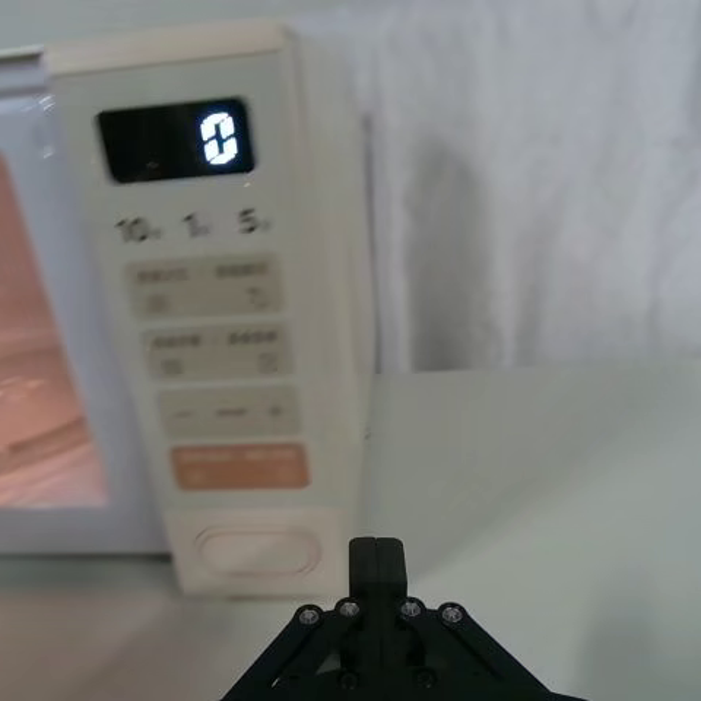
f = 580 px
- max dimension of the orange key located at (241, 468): 5.8 centimeters
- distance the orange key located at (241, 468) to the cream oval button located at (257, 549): 4.5 centimeters
